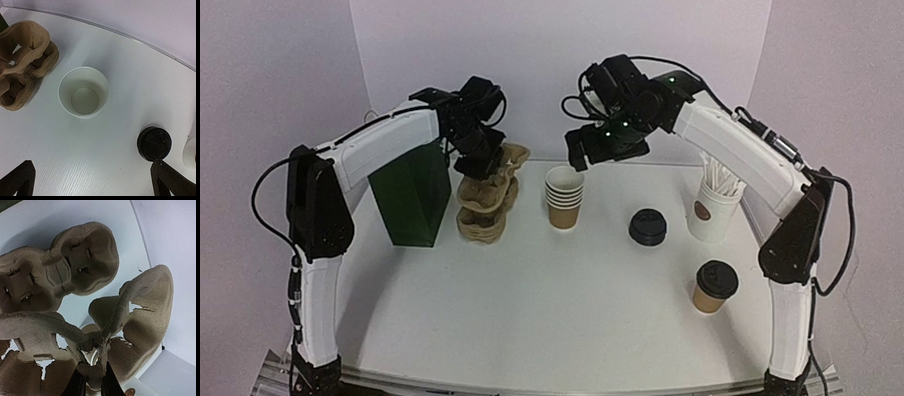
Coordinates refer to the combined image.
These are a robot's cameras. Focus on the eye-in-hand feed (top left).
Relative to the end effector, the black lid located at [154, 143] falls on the right.
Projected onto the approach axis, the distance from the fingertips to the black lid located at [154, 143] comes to 17 centimeters.
